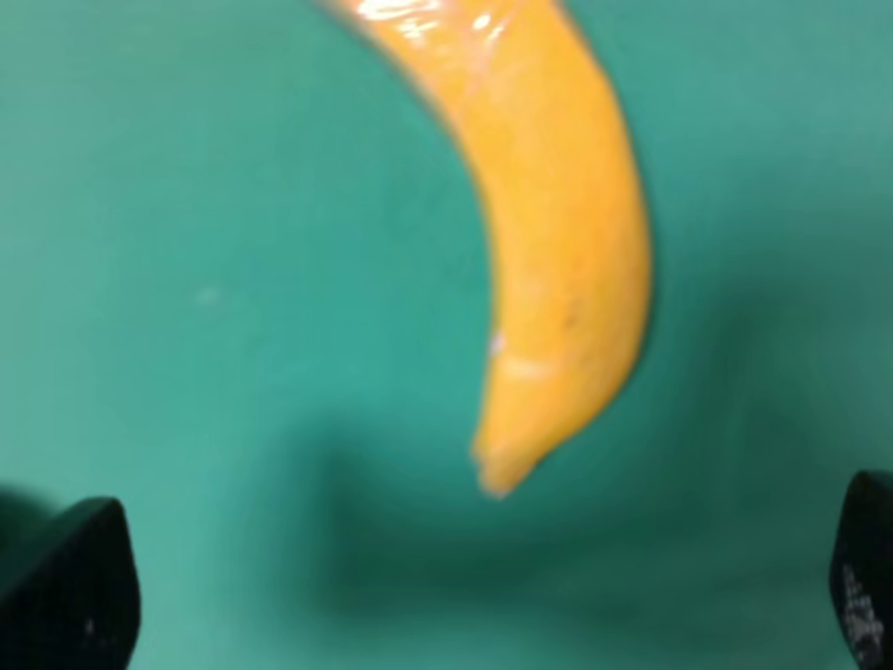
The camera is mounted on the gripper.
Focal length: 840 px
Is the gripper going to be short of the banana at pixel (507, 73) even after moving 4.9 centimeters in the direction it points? yes
